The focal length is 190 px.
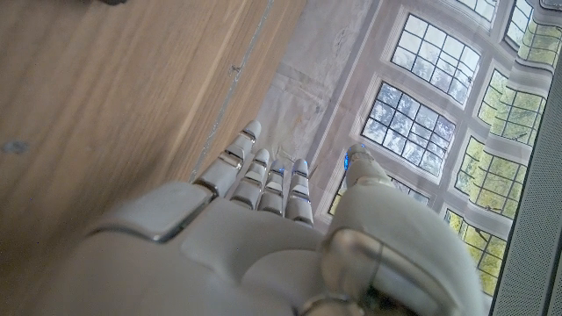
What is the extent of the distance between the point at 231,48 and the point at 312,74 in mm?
372

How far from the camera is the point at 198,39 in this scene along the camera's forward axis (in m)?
0.176

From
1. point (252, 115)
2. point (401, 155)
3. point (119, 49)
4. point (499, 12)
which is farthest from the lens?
point (499, 12)

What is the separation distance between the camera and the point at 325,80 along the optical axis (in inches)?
22.33

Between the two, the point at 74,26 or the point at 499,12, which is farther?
the point at 499,12

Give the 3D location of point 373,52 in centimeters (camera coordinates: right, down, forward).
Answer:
(26.4, -30.9, 57.8)

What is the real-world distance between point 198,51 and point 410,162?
0.598 metres

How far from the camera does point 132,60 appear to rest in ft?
0.400

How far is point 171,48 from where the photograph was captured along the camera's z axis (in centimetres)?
15.0

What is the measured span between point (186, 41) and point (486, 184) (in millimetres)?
892

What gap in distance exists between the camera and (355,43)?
1.902ft

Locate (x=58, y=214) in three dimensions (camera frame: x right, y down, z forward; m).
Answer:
(-0.132, 0.027, 0.114)

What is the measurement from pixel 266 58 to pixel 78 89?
0.375m

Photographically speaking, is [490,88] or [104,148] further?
[490,88]

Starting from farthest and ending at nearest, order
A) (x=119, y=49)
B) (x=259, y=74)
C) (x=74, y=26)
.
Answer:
(x=259, y=74) → (x=119, y=49) → (x=74, y=26)

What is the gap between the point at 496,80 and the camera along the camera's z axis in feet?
2.043

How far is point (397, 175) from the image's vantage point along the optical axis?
22.08 inches

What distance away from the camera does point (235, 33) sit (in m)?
0.242

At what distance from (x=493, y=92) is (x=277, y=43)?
70.3 cm

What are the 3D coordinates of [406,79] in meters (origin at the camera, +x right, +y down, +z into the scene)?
(0.360, -0.234, 0.577)

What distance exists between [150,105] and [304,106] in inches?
17.87

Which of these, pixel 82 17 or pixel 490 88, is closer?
pixel 82 17

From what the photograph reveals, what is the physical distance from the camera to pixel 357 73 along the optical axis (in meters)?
0.570
